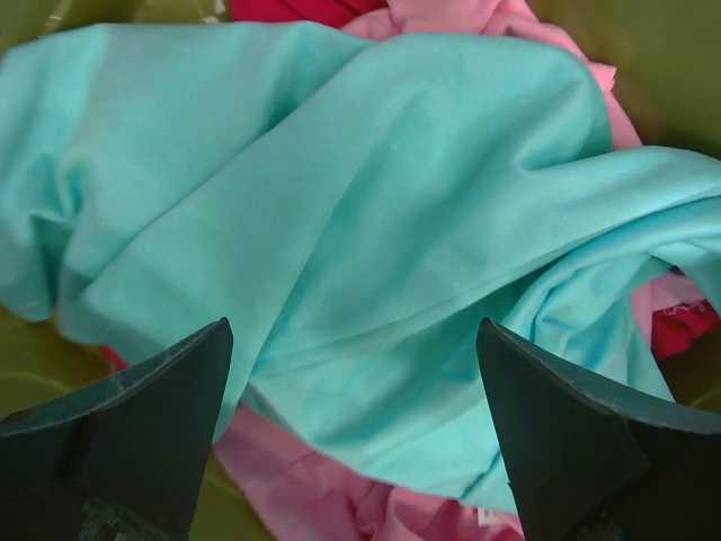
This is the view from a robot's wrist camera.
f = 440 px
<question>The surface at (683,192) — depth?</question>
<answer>15 centimetres or so.</answer>
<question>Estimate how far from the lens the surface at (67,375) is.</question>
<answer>I'd estimate 21 centimetres.</answer>
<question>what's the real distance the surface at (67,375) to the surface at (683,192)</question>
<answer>roughly 27 centimetres</answer>
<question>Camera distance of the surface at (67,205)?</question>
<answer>20 centimetres from the camera.</answer>
